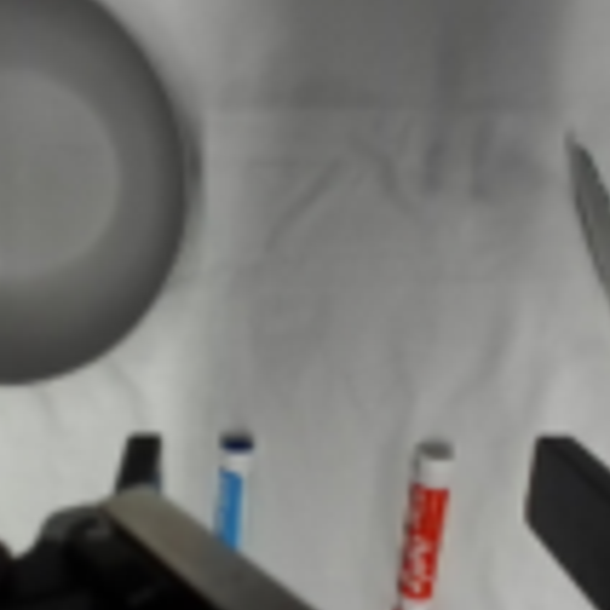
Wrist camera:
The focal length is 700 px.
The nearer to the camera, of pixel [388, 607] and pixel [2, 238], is pixel [2, 238].
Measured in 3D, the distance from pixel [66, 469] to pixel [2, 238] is 5.1 inches.
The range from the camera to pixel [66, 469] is 14.5 inches.
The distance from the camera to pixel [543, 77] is 13.3 inches.
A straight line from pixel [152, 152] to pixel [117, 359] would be 4.2 inches long.
